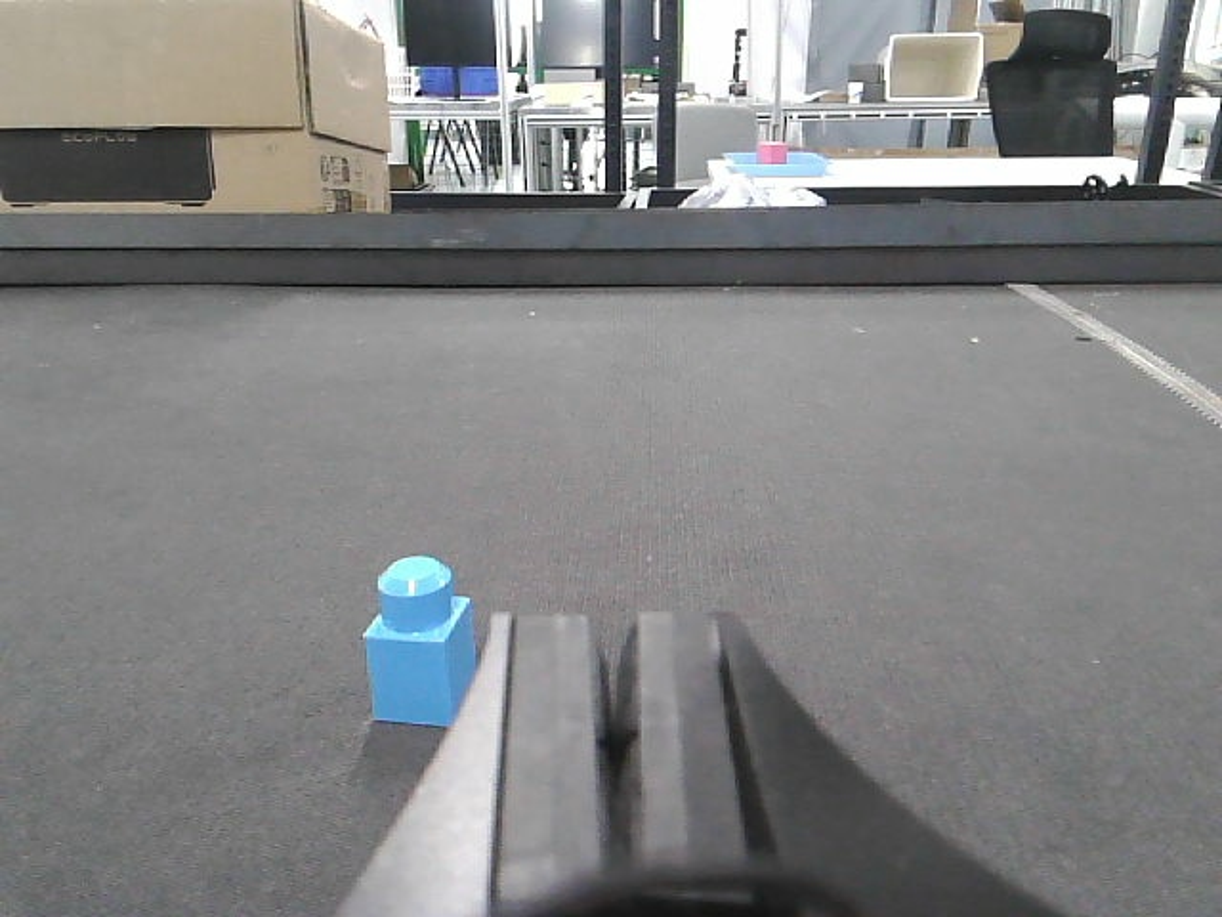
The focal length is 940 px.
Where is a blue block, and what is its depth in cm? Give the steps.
Pixel: (422, 648)
Edges: (421, 556), (421, 725)
Apparent span = 725 - 556 = 169 px
Physical span ~ 6.4 cm
Distance from the camera = focal length * physical span / apparent span = 940 * 6.4 / 169 = 35.6 cm
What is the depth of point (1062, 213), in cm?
99.1
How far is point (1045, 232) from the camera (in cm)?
98.8
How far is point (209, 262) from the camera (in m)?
1.065
